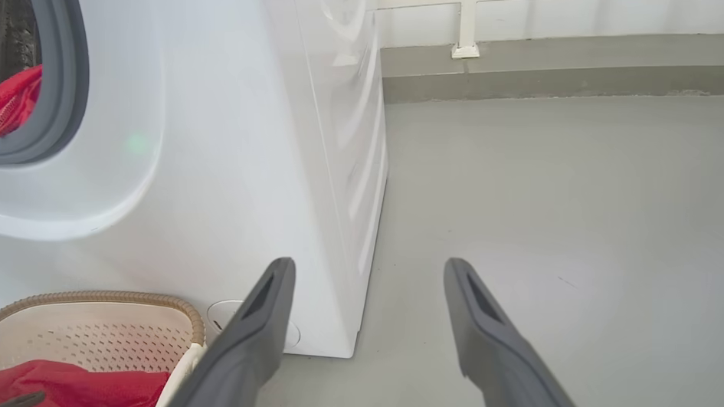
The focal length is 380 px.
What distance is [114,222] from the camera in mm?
346

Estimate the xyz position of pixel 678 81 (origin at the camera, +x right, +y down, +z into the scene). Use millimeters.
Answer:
(772, -298, 935)

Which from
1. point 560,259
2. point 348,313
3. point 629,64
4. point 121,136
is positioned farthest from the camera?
point 629,64

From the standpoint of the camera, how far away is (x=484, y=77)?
1.017 metres

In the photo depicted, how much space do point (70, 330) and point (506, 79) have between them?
1047 millimetres

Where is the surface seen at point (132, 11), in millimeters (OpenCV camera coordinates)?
(-146, -121, 243)

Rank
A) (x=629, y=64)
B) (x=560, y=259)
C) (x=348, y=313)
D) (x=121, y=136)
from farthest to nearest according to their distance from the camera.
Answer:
(x=629, y=64) > (x=560, y=259) > (x=348, y=313) > (x=121, y=136)

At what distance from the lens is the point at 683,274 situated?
52.6 cm

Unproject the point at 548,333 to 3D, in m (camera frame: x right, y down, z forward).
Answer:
(0.242, 0.169, 0.476)

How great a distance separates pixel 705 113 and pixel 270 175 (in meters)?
1.063

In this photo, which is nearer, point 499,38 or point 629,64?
point 629,64

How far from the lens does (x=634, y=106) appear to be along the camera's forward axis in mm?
935

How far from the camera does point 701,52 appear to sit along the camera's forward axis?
3.203 ft

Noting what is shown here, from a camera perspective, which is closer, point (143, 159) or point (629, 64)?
point (143, 159)

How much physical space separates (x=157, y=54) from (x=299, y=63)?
93 mm

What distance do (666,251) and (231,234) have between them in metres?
0.626

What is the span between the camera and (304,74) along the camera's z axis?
0.274 metres

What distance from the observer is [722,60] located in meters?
0.924

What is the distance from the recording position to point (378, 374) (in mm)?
457

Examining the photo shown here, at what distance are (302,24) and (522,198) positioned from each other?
56.6 cm

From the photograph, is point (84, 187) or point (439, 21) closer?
point (84, 187)

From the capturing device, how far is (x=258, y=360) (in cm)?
7.5

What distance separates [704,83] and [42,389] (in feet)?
4.552
